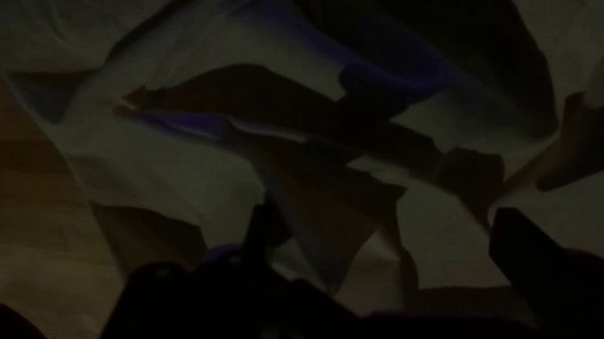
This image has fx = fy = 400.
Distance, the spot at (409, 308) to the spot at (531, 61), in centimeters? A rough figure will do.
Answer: 16 centimeters
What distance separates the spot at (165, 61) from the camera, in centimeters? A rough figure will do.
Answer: 20 centimeters
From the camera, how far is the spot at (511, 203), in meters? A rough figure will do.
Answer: 0.19 meters
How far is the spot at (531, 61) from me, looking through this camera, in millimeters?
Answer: 159 millimeters
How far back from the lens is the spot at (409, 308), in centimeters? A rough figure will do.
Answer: 25 centimeters
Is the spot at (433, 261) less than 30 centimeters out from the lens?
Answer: yes
